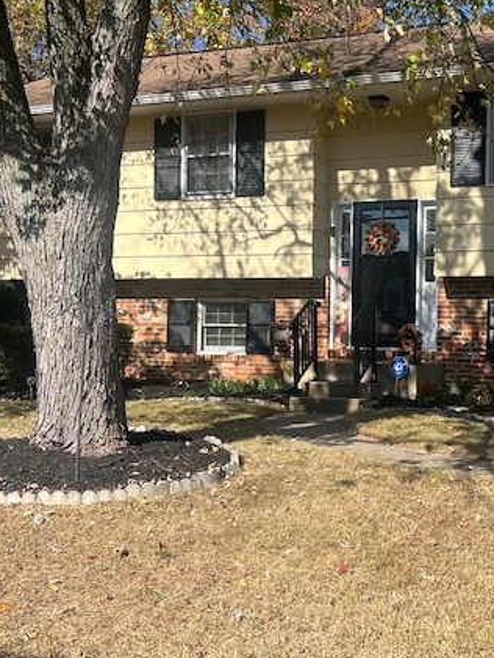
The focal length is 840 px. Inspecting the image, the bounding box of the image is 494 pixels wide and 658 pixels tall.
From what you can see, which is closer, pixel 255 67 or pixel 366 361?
pixel 255 67

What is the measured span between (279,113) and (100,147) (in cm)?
719

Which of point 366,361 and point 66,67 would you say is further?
point 366,361

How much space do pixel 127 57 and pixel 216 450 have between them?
11.8 feet

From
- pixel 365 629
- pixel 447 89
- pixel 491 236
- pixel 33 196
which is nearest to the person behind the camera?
pixel 365 629

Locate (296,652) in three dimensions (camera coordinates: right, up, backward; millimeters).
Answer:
(260, -1676, -4334)

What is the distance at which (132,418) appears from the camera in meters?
10.8

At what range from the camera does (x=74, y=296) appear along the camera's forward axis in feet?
24.0

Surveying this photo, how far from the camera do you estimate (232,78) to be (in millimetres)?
13773

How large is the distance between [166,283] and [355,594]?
430 inches

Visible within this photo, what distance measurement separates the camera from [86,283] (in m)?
7.33

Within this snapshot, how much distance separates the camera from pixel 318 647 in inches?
173

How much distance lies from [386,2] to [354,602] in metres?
5.87

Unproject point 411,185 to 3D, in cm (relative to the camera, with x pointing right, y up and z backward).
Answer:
(273, 237, -1367)

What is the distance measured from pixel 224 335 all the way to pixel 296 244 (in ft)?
7.92

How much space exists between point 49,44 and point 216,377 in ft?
26.5

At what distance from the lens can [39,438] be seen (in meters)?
7.60

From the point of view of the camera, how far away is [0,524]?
20.5 feet

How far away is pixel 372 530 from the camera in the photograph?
19.9 ft

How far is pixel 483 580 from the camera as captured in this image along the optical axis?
5285mm

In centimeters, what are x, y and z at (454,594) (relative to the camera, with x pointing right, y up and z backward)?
(128, -164, -508)

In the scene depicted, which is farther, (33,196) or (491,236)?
(491,236)

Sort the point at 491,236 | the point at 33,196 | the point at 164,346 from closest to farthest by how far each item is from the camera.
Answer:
the point at 33,196, the point at 491,236, the point at 164,346
